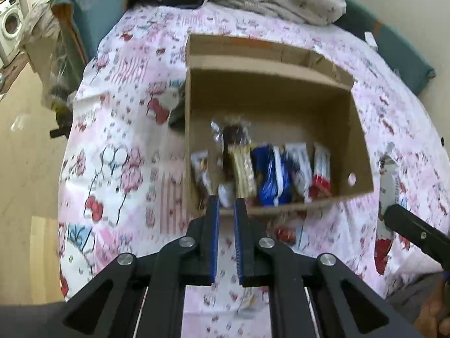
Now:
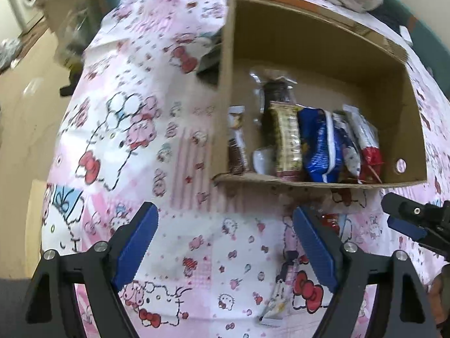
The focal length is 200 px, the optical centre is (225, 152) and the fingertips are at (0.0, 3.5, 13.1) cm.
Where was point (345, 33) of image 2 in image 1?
[287, 79]
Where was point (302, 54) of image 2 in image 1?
[254, 99]
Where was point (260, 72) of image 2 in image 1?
[220, 120]
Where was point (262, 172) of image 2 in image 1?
[225, 201]
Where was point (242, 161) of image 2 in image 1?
[209, 195]
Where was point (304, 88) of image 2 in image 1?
[260, 126]
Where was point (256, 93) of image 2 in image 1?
[216, 139]
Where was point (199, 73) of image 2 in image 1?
[171, 123]
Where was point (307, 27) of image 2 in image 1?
[253, 81]
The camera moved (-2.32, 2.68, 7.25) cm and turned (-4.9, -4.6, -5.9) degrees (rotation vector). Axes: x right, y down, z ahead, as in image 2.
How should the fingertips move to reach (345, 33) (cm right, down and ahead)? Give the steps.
Match in image 1: (287, 79)
Lens distortion: too large to triangulate
Depth ≈ 18.2 cm
Right of the camera ≈ 14.9 cm
Down from the camera ≈ -14.8 cm
From the fingertips = (right, down, depth) - fingertips = (14.9, -14.8, 18.2) - (0.0, 3.5, 13.1) = (14.9, -18.3, 5.1) cm
Would the fingertips close on that exact spot? no
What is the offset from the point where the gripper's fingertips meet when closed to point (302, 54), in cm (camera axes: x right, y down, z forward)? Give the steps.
Match in image 1: (254, 99)
Lens distortion: too large to triangulate
Depth ≈ 23.8 cm
Right of the camera ≈ 10.8 cm
Down from the camera ≈ -13.6 cm
From the fingertips = (right, down, depth) - fingertips = (10.8, -13.6, 23.8) - (0.0, 3.5, 13.1) = (10.8, -17.1, 10.7) cm
Would the fingertips close on that exact spot? no
